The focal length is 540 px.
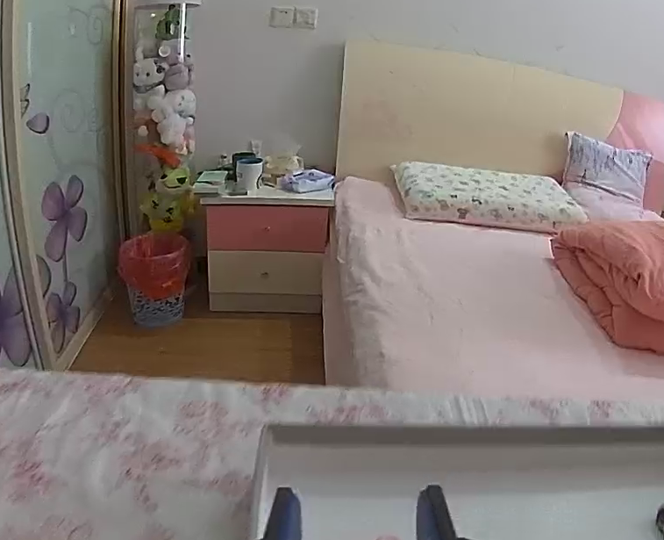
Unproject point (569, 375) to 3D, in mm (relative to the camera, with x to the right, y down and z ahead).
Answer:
(474, 197, 986)

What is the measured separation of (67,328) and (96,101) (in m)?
0.84

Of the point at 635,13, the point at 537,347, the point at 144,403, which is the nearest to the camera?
the point at 144,403

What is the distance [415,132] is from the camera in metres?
2.08

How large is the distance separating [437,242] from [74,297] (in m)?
1.22

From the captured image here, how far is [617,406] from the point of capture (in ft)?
1.23

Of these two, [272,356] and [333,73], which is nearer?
[272,356]

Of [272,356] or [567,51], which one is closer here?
[272,356]

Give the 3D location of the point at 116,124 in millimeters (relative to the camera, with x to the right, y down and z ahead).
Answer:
(-860, -615, 2006)

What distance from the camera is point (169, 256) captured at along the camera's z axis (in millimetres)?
1833

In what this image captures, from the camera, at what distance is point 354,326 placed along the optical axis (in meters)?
1.18

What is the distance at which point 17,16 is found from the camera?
1126mm

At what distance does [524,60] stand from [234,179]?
4.185 feet

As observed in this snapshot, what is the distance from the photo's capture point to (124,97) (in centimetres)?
200.2

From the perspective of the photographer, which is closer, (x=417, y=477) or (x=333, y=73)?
(x=417, y=477)

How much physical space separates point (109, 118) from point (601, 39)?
204.9 cm

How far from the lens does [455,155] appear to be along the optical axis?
6.916 ft

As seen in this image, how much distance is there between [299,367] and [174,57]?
1.20 m

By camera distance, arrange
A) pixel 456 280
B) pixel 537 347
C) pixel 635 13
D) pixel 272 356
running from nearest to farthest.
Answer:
1. pixel 537 347
2. pixel 456 280
3. pixel 272 356
4. pixel 635 13

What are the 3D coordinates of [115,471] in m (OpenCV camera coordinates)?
(-0.130, 0.114, 0.284)

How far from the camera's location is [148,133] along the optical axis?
6.299ft

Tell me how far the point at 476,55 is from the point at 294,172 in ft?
2.87

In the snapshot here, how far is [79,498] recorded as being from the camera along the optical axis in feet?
0.86
